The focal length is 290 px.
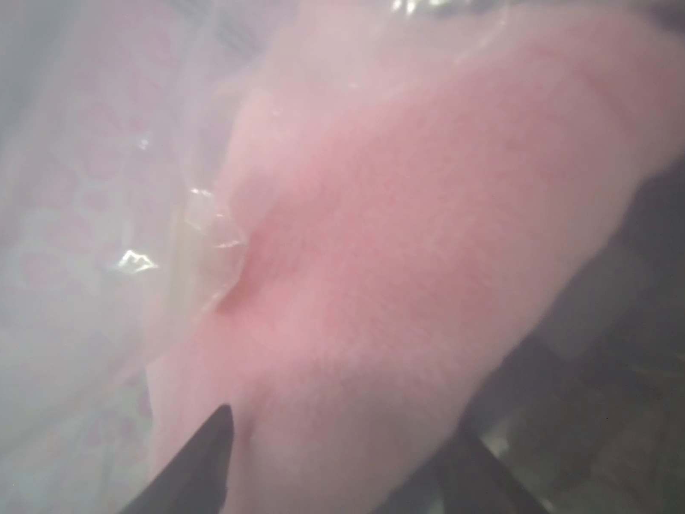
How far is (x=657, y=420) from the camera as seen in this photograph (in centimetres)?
10.2

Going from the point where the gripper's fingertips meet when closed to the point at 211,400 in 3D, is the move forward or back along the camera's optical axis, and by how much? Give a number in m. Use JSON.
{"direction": "forward", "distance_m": 0.020}

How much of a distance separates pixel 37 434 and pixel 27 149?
44.3 cm

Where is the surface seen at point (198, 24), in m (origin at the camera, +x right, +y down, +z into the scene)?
(-0.280, -0.419, 0.545)

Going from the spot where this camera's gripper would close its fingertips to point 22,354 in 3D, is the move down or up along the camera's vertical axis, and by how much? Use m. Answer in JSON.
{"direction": "down", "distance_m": 0.099}

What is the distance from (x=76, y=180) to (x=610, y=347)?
68.2 centimetres

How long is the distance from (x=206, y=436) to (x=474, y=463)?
0.226 feet

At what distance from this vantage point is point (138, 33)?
50.2 cm

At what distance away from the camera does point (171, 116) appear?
21.28 inches

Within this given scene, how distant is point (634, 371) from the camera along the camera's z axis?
10.9 cm

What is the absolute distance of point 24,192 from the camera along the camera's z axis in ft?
1.44

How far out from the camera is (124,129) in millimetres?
504

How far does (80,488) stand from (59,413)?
0.14m

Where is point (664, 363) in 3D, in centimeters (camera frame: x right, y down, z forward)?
(11.2, 3.5, 10.4)

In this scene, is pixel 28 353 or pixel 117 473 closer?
pixel 28 353

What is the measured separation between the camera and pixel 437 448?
0.285 feet

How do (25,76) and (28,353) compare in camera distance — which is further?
(28,353)

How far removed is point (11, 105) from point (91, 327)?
341mm

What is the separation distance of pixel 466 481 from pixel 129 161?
0.65 m

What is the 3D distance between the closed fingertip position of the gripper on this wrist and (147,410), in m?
0.64

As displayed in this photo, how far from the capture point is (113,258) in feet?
1.66

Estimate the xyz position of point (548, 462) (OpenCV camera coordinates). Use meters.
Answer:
(0.083, 0.078, 0.120)

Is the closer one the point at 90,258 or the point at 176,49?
the point at 90,258

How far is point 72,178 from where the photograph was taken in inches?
18.49

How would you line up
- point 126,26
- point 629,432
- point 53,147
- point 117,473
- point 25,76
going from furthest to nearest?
point 117,473 → point 126,26 → point 53,147 → point 25,76 → point 629,432

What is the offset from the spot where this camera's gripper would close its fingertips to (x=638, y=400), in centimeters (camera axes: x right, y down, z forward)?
(10.9, -0.3, 1.2)

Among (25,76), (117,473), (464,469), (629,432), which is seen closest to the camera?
(464,469)
